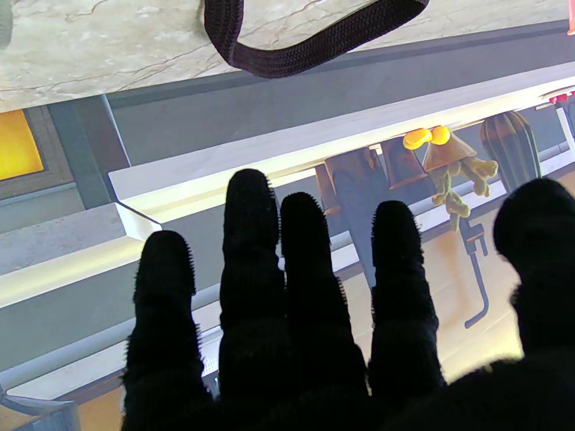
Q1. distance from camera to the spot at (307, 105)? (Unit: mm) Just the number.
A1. 445

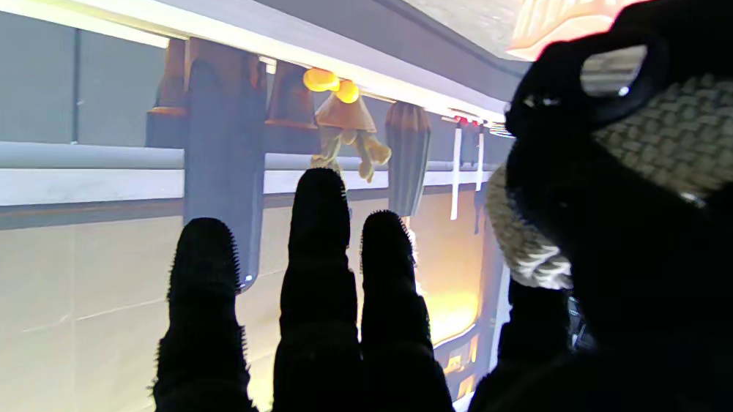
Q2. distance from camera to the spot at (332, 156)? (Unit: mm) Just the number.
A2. 528

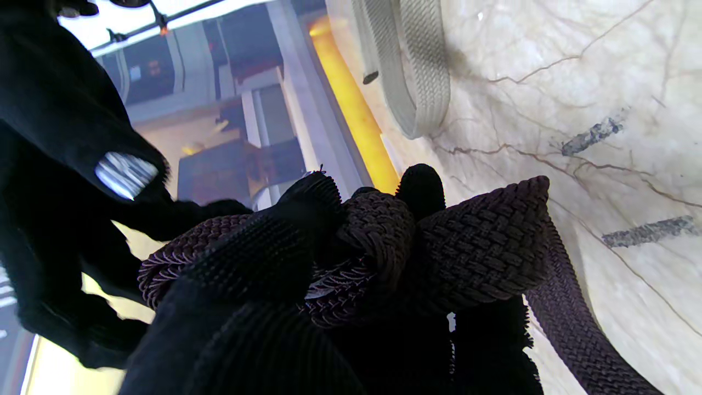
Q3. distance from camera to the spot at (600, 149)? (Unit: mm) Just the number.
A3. 153

